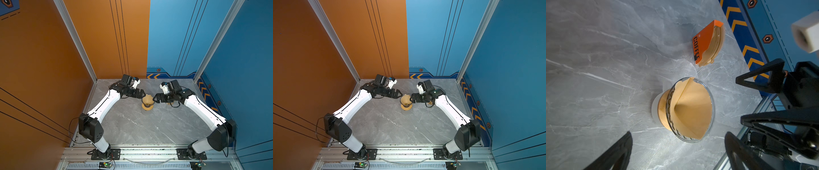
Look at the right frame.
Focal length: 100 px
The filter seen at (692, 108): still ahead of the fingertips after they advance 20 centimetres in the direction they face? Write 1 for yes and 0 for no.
0

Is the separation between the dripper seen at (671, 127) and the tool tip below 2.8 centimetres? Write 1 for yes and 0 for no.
0

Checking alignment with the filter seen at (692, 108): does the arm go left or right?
right

